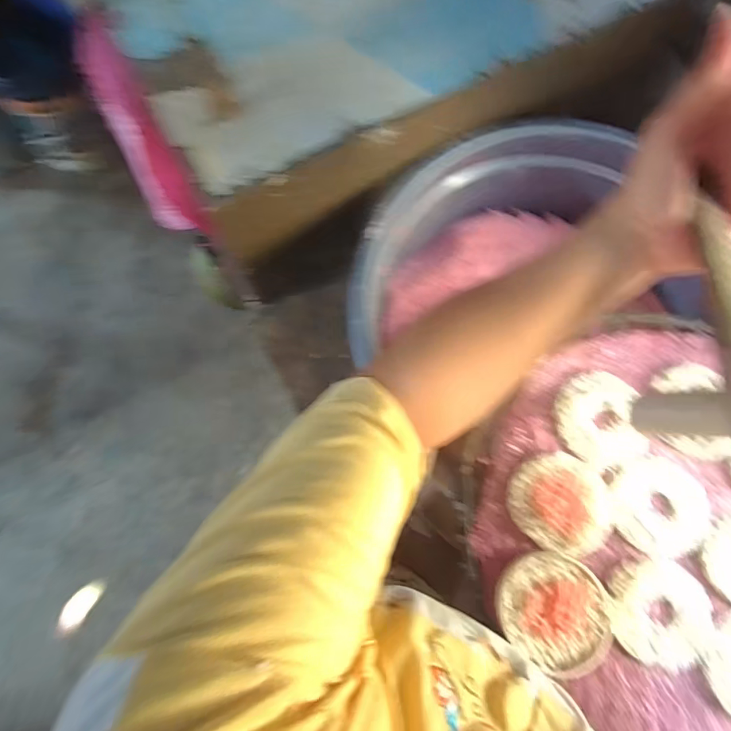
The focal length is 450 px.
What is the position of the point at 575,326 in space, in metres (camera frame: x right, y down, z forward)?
(0.133, -0.025, 0.282)

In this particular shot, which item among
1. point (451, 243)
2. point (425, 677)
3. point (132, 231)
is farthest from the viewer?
point (132, 231)

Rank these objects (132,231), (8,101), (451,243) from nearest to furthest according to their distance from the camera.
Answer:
(451,243) < (8,101) < (132,231)

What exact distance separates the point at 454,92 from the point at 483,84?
3.0 cm

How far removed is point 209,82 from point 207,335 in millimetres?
1027

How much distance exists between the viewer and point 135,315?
1434 millimetres

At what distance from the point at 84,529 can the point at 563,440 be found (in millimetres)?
1381

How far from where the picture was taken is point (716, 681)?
1.143 feet

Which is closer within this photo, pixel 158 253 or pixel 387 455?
pixel 387 455

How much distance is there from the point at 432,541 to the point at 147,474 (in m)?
1.080

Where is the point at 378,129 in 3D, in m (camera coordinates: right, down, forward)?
(0.011, -0.203, 0.386)

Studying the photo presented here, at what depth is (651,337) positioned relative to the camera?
0.414 metres

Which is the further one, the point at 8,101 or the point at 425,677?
the point at 8,101

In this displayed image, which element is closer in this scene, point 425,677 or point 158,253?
point 425,677

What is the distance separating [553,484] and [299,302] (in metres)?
0.360

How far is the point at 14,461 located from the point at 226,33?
1283 millimetres

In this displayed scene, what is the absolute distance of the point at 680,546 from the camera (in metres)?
0.376

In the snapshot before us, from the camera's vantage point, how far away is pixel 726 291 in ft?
0.854

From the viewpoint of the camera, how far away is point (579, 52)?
40.0 centimetres

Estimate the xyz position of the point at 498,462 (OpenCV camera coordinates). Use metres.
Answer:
(0.115, 0.083, 0.384)

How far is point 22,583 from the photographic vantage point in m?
1.231

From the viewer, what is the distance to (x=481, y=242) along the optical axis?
0.561 metres

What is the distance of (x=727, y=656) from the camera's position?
13.93 inches
